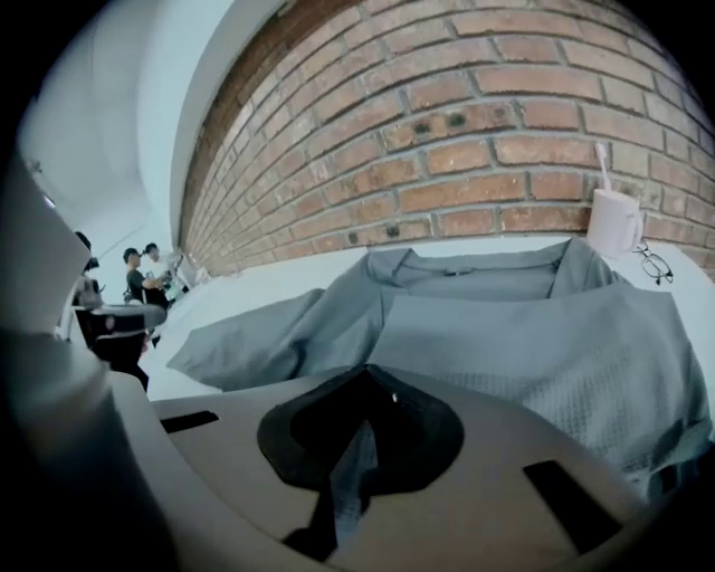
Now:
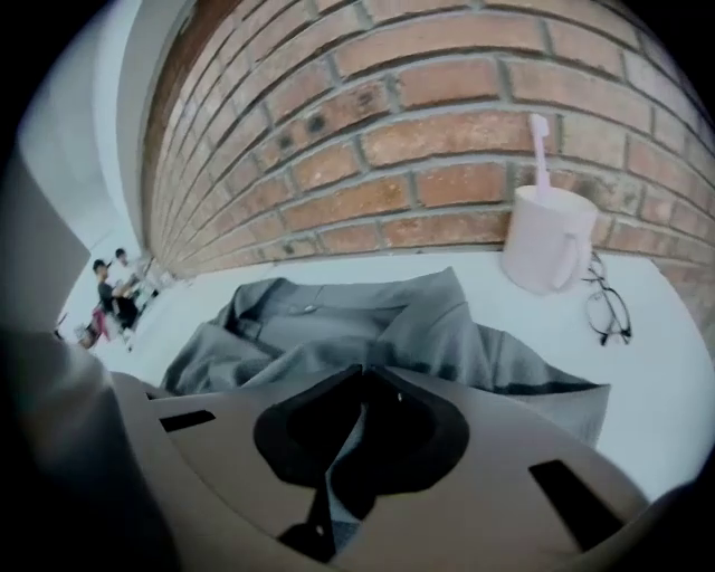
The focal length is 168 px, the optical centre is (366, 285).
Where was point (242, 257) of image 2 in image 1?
[322, 243]
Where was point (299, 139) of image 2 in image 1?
[438, 129]
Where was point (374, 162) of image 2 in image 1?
[503, 160]
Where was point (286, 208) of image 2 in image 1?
[406, 189]
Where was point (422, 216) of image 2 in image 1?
[532, 206]
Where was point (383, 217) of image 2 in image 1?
[502, 204]
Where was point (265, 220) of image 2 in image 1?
[374, 200]
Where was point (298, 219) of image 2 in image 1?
[418, 200]
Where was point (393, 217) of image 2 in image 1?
[510, 205]
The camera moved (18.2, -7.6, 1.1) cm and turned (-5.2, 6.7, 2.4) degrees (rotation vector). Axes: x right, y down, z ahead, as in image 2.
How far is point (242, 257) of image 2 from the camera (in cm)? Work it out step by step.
Same point in image 1: (322, 243)
Lens distortion: too large to triangulate
Depth by eye: about 44.0 cm
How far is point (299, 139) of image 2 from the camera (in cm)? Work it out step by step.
Same point in image 1: (438, 129)
Lens distortion: too large to triangulate
Depth by eye: about 18.7 cm
